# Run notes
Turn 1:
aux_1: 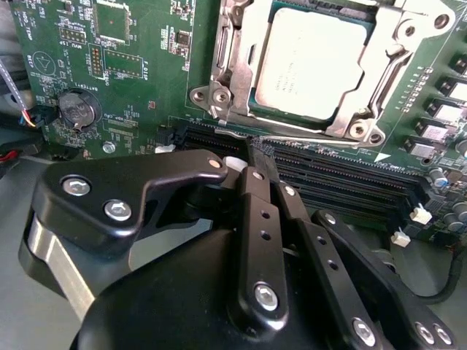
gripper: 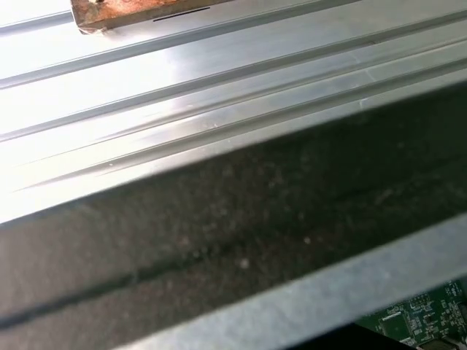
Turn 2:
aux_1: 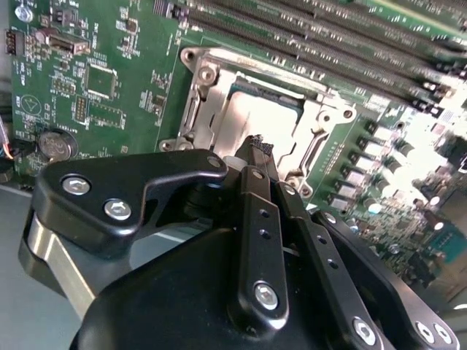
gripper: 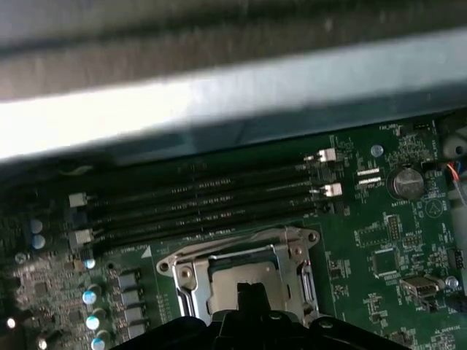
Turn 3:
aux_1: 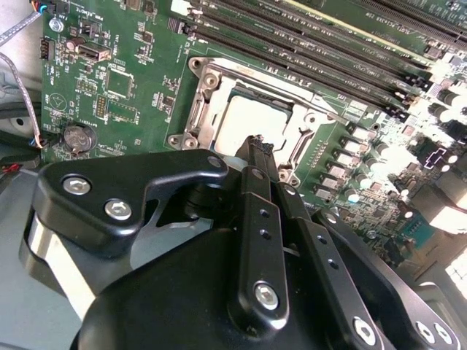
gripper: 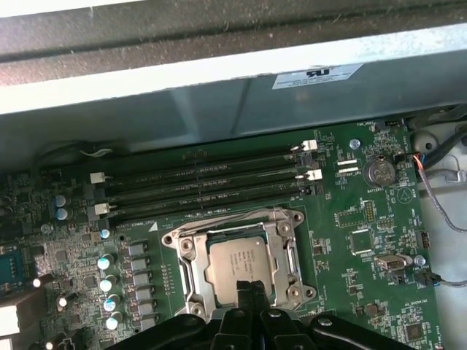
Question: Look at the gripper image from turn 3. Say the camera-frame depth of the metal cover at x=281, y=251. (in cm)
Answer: 20.2 cm

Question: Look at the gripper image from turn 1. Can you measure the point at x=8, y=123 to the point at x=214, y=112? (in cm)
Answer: 14.1 cm

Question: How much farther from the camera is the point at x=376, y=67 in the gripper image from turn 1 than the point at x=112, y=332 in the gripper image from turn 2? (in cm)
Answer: 4.8 cm

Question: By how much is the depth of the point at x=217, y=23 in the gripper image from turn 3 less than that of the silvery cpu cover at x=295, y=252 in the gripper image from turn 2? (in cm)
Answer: 11.8 cm

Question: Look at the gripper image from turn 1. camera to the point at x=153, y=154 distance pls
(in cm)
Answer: 19.9 cm

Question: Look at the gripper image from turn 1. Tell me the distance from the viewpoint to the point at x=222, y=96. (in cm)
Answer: 21.2 cm

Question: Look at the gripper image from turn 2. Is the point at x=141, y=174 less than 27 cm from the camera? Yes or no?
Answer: yes

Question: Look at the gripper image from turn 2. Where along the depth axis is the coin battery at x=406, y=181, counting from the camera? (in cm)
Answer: 18.1 cm

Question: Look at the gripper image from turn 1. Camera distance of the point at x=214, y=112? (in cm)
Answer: 20.9 cm

